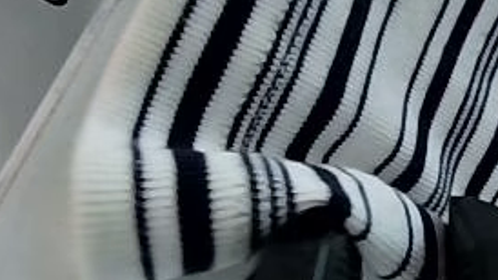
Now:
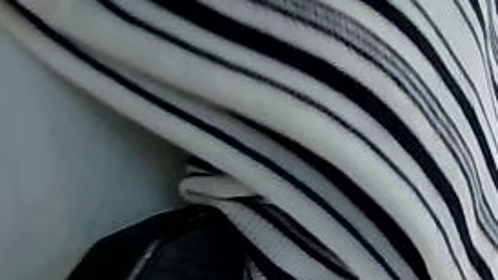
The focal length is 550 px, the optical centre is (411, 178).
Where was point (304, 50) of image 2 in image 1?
moved
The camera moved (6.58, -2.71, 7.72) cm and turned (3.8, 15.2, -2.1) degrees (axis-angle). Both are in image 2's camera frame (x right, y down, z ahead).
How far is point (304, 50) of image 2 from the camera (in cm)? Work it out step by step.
In image 1: it moved, so can't triangulate
Estimated depth ~ 8.0 cm
